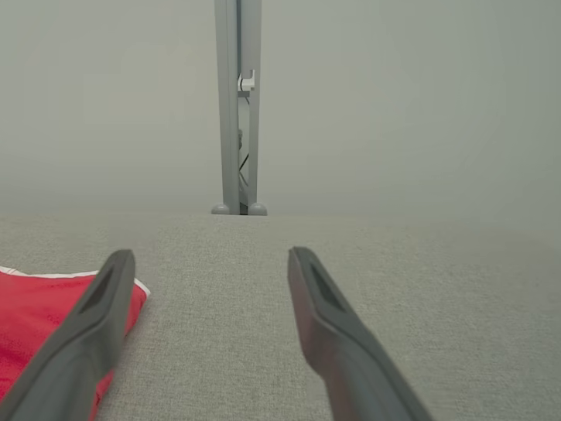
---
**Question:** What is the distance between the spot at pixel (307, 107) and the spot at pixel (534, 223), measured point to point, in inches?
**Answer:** 20.0 inches.

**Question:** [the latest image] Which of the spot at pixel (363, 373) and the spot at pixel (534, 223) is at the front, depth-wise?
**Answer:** The spot at pixel (363, 373).

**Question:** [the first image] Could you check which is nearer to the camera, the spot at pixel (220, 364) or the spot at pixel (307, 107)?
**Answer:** The spot at pixel (220, 364).

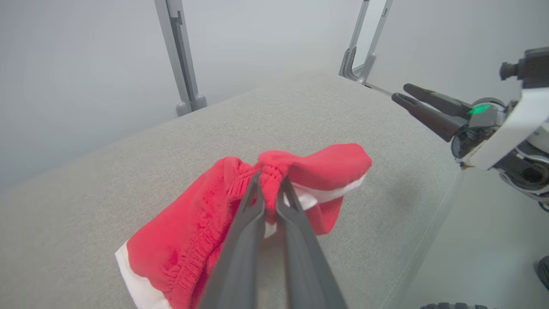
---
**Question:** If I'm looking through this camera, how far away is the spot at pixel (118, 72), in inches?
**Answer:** 21.6 inches.

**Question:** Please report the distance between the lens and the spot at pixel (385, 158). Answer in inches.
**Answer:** 15.9 inches.

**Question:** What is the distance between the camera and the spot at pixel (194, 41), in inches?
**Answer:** 25.5 inches.

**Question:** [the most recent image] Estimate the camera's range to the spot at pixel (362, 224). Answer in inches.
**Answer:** 12.2 inches.

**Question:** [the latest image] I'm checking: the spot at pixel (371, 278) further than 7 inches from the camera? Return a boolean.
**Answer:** True

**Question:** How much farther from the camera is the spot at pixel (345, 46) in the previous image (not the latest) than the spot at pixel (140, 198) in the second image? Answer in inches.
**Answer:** 14.4 inches.

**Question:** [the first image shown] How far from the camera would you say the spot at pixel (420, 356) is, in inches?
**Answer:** 11.8 inches.

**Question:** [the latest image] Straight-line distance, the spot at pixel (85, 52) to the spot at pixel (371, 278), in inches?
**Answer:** 29.0 inches.

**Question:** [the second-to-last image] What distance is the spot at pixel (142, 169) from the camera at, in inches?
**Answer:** 29.4 inches.

